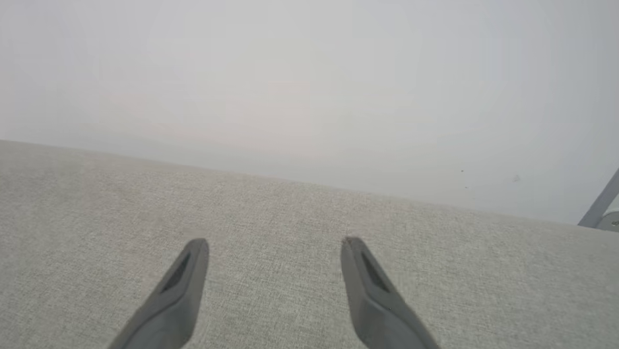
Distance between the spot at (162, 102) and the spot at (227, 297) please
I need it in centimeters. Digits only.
37.6
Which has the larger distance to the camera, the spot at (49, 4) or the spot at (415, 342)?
spot at (49, 4)
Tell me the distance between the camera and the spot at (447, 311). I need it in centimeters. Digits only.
20.6
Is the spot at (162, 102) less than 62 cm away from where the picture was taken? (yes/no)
yes
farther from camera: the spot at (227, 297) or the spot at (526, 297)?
spot at (526, 297)
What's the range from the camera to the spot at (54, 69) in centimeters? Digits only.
46.7
